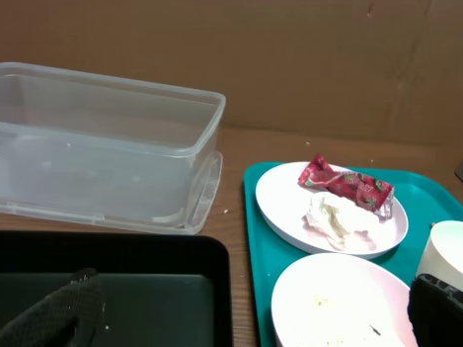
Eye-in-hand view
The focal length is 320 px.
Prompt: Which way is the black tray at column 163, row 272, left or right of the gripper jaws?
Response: left

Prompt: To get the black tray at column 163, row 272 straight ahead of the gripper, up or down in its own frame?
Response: down

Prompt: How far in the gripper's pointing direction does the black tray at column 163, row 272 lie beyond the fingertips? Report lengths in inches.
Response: approx. 6.0 inches

